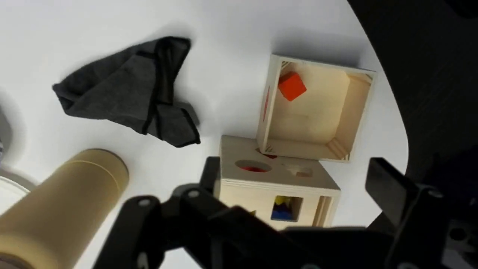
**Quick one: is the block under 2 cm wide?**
no

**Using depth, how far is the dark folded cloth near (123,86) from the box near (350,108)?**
About 32.1 cm, straight-line.

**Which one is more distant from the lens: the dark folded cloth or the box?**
The box, by depth.

